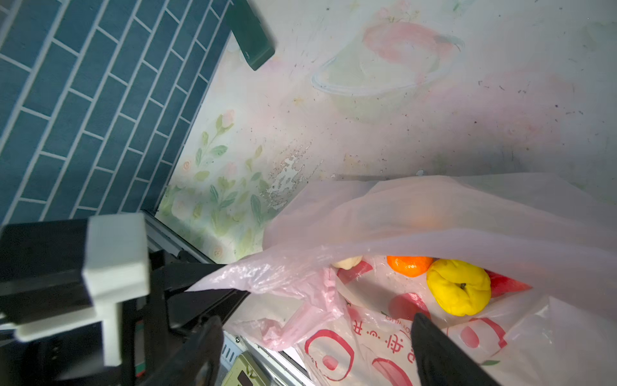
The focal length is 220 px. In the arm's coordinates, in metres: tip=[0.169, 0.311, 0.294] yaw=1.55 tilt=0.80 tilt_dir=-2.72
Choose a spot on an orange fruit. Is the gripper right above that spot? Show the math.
Orange fruit: at (410, 266)
Spot straight below the gripper: (381, 275)
Error right in the image ≈ 0.044 m
Error up in the image ≈ 0.016 m
Image right, in the arm's axes = (cos(yaw), sin(yaw)) = (cos(1.55), sin(1.55)) = (0.021, 1.000)
Image up, in the arm's axes = (-sin(yaw), cos(yaw)) = (-1.000, 0.021)
Move = error right · image right + error up · image up = 0.044 · (0.021, 1.000) + 0.016 · (-1.000, 0.021) = (-0.015, 0.044) m
New position = tip + move = (0.169, 0.311) + (-0.015, 0.044) = (0.154, 0.355) m
Length of the move = √((-0.015)² + 0.044²) = 0.046 m
Lined up (within 0.02 m)? 0.046 ≥ 0.02, so no
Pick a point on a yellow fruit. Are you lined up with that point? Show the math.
Yellow fruit: at (459, 282)
Spot straight below the gripper: (381, 275)
Error right in the image ≈ 0.097 m
Error up in the image ≈ 0.000 m
Image right, in the arm's axes = (cos(yaw), sin(yaw)) = (cos(1.55), sin(1.55)) = (0.021, 1.000)
Image up, in the arm's axes = (-sin(yaw), cos(yaw)) = (-1.000, 0.021)
Move = error right · image right + error up · image up = 0.097 · (0.021, 1.000) + 0.000 · (-1.000, 0.021) = (0.002, 0.097) m
New position = tip + move = (0.169, 0.311) + (0.002, 0.097) = (0.171, 0.408) m
Length of the move = √(0.002² + 0.097²) = 0.097 m
Lined up (within 0.02 m)? 0.097 ≥ 0.02, so no
